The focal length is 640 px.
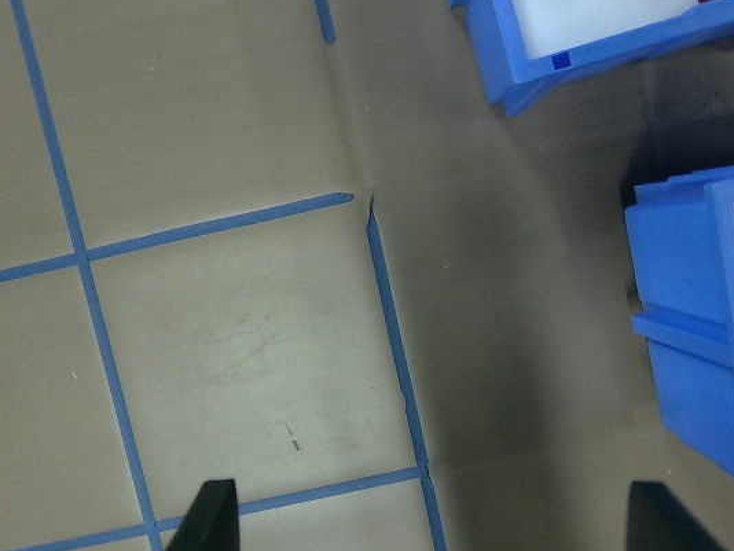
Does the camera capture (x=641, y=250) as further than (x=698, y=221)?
Yes

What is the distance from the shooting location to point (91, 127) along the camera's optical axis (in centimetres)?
52.4

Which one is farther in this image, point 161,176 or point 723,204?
point 161,176

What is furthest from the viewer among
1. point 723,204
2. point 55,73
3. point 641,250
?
point 55,73

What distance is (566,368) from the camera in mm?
525

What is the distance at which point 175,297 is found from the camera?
20.91 inches

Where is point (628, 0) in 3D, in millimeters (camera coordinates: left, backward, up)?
(-203, -496, 213)

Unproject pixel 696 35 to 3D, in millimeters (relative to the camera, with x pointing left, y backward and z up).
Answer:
(-213, -414, 156)

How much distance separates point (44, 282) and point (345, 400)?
271mm

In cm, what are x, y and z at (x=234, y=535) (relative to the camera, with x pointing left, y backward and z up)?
(2.9, -13.8, -5.7)

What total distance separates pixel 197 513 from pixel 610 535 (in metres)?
0.504

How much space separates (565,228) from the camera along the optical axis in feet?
1.698

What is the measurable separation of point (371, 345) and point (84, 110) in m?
0.304

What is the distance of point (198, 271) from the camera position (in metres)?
0.529

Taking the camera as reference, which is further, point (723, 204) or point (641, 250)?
point (641, 250)

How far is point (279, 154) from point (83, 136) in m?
0.162

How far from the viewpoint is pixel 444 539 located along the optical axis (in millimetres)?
537

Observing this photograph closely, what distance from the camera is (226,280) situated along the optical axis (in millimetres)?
529

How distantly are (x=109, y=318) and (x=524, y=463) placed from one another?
37.0 centimetres

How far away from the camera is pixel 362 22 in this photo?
1.681ft

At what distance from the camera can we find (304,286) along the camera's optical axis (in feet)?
1.730

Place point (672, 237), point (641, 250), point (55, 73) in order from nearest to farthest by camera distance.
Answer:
1. point (672, 237)
2. point (641, 250)
3. point (55, 73)

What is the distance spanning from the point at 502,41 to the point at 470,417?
29.8 centimetres
